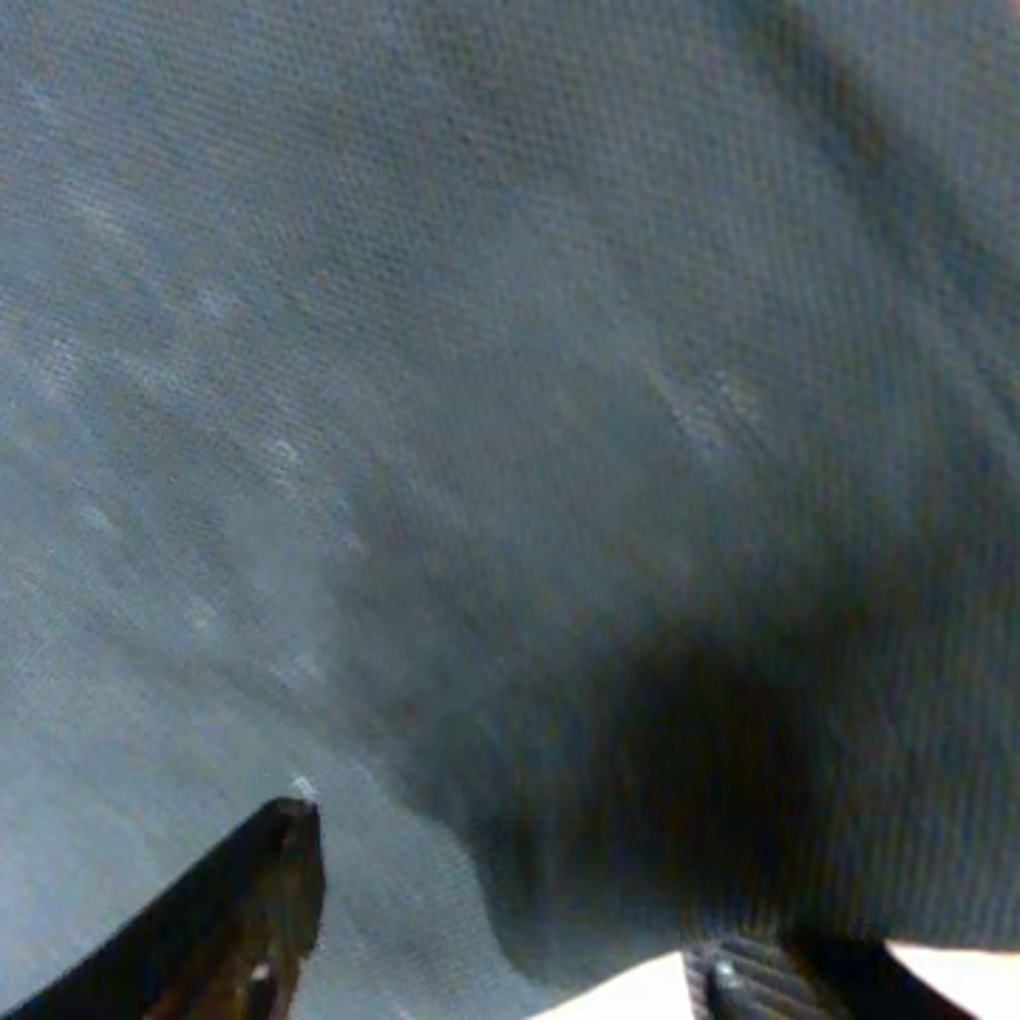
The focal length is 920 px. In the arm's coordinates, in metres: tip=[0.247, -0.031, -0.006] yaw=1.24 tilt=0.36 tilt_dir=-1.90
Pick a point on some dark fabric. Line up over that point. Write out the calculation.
Dark fabric: at (446, 409)
Spot straight below the gripper: (501, 836)
Offset right in the image ≈ -0.005 m
Offset up in the image ≈ 0.046 m
Image right, in the arm's axes = (cos(yaw), sin(yaw)) = (cos(1.24), sin(1.24)) = (0.325, 0.946)
Image up, in the arm's axes = (-sin(yaw), cos(yaw)) = (-0.946, 0.325)
Move = offset right · image right + offset up · image up = -0.005 · (0.325, 0.946) + 0.046 · (-0.946, 0.325) = (-0.045, 0.010) m
Goal = tip + move = (0.247, -0.031) + (-0.045, 0.010) = (0.202, -0.021) m
Distance to move = √((-0.045)² + 0.010²) = 0.046 m
Lined up to begin with (within 0.02 m)? 0.046 ≥ 0.02, so no
